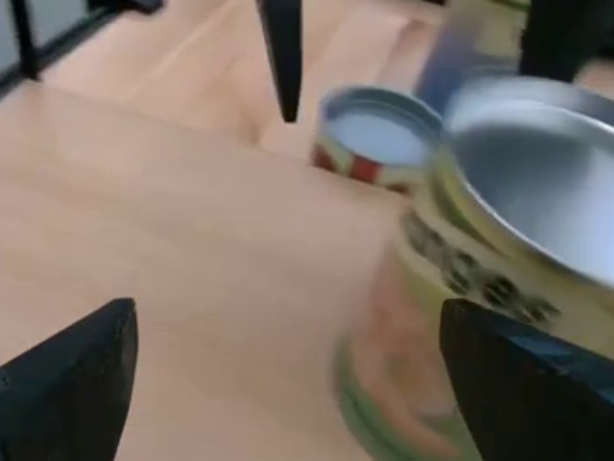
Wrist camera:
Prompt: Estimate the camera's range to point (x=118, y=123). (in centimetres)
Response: Approximately 25.5 cm

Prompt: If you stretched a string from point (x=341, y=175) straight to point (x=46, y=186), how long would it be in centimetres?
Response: Approximately 13.1 cm

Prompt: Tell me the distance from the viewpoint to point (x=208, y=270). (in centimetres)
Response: Approximately 20.7 cm

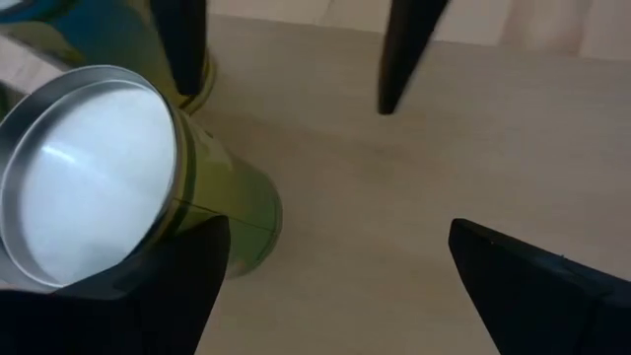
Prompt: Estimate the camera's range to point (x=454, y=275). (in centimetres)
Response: Approximately 15.9 cm

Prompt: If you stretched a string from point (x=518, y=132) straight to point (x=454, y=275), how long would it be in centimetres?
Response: Approximately 8.4 cm

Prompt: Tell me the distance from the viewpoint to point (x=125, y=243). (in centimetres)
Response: Approximately 8.7 cm

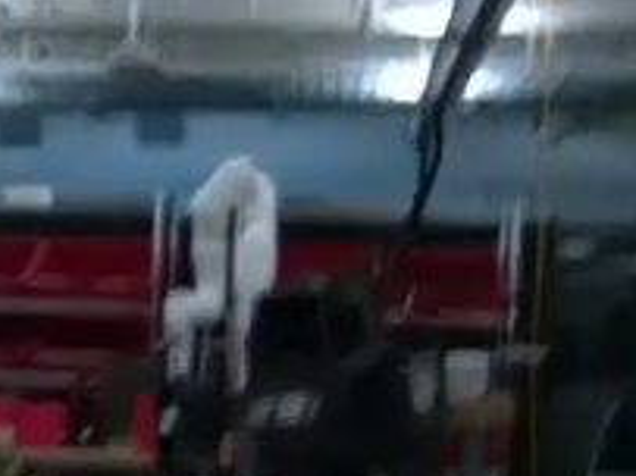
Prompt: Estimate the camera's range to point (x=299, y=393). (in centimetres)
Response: Approximately 61.5 cm

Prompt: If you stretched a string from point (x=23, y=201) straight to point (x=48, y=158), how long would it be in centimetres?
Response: Approximately 24.3 cm

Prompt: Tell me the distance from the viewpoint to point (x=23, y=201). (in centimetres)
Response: Approximately 476.3 cm

